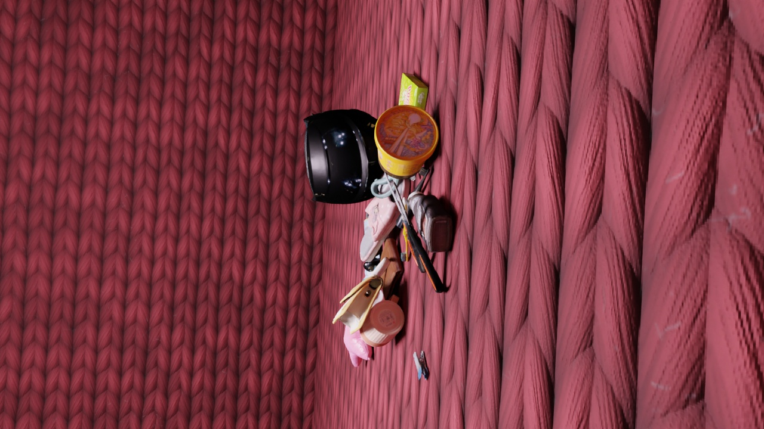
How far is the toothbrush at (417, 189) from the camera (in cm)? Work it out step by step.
Edge pixels: (432, 167), (396, 225)
Real span parallel to the image plane ≈ 13.9 cm
Span in pixels = √((432 - 396)² + (225 - 167)²) = 68 px
Focal length ≈ 550 px
Distance from the camera = focal length · real span / span in pixels = 550 · 13.9 / 68 = 112.4 cm
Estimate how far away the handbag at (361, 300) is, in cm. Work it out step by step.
Edge pixels: (388, 258), (349, 331)
Real span parallel to the image plane ≈ 18.7 cm
Span in pixels = √((388 - 349)² + (331 - 258)²) = 83 px
Distance from the camera = focal length · real span / span in pixels = 550 · 18.7 / 83 = 123.9 cm
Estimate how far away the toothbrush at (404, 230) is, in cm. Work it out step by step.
Edge pixels: (405, 198), (404, 262)
Real span parallel to the image plane ≈ 13.2 cm
Span in pixels = √((405 - 404)² + (262 - 198)²) = 64 px
Distance from the camera = focal length · real span / span in pixels = 550 · 13.2 / 64 = 113.4 cm
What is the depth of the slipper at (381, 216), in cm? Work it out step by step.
Edge pixels: (404, 180), (371, 260)
Real span parallel to the image plane ≈ 20.5 cm
Span in pixels = √((404 - 371)² + (260 - 180)²) = 87 px
Distance from the camera = focal length · real span / span in pixels = 550 · 20.5 / 87 = 129.6 cm
